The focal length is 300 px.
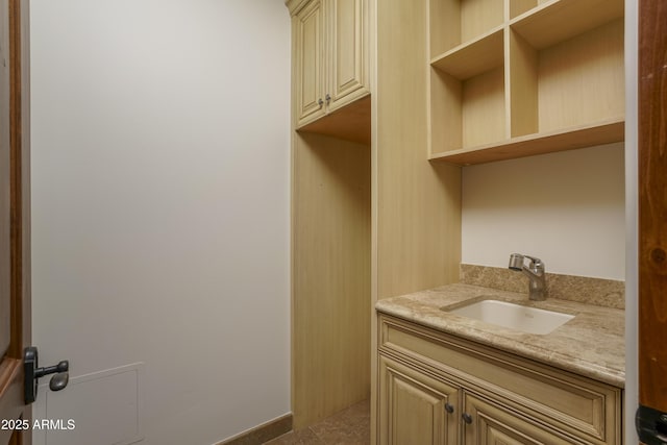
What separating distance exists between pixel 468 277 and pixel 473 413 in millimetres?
740

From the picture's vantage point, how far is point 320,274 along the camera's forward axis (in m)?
1.83

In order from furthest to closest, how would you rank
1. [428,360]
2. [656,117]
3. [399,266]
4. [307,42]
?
[307,42] > [399,266] > [428,360] > [656,117]

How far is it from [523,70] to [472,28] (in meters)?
0.44

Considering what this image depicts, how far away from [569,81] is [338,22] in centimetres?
104

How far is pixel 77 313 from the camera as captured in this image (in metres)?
1.18

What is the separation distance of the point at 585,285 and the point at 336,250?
4.03 ft

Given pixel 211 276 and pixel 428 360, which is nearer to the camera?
pixel 428 360

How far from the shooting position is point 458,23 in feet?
4.97

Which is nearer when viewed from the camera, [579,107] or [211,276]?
[579,107]

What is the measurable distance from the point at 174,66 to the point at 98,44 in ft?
0.91

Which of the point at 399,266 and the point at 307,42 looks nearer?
the point at 399,266

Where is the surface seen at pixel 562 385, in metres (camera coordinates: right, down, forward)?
(0.59, 0.42, 0.76)

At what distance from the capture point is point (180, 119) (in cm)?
140

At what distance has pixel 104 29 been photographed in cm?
122

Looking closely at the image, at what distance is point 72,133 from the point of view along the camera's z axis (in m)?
1.17

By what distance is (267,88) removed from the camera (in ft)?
5.48

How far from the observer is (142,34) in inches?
51.4

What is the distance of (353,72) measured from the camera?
4.41 ft

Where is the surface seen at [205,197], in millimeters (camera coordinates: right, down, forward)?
(-632, -124, 1471)

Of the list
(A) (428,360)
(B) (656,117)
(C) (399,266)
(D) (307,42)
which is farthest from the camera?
(D) (307,42)

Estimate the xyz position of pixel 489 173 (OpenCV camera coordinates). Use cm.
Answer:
(79, -25, 150)

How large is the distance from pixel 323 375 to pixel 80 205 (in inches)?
61.2
